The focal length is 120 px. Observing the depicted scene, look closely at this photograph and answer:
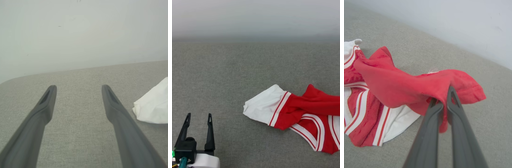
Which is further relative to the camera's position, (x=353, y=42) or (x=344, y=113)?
(x=353, y=42)

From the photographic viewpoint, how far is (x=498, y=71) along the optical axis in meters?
0.404

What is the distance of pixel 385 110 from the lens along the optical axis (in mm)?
257

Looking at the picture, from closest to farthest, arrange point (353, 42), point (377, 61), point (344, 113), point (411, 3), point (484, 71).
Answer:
1. point (377, 61)
2. point (344, 113)
3. point (353, 42)
4. point (484, 71)
5. point (411, 3)

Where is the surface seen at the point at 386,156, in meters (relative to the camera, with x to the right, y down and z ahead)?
(-0.077, 0.136, 0.230)

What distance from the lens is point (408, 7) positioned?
588mm

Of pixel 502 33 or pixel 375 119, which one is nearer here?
pixel 375 119

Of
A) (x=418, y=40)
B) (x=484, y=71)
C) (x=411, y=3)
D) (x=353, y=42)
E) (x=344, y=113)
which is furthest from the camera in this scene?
(x=411, y=3)

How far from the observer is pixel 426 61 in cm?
36.3

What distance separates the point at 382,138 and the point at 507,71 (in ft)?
1.532

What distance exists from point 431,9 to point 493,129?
0.555 m

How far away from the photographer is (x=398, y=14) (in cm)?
63.5

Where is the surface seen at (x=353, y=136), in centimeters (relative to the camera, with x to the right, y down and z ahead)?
(-13.6, 9.6, 23.2)

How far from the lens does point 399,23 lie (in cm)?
47.9

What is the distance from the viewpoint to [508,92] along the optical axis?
351 mm

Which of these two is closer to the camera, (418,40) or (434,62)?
(434,62)

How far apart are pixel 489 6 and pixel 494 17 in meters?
0.047

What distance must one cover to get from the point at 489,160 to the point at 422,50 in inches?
13.77

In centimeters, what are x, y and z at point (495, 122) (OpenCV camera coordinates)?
(17.3, 10.1, 28.4)

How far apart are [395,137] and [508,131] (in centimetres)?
27.4

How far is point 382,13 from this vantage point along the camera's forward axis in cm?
67.4

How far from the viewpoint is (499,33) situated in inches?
18.82

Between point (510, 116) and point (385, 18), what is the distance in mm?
558
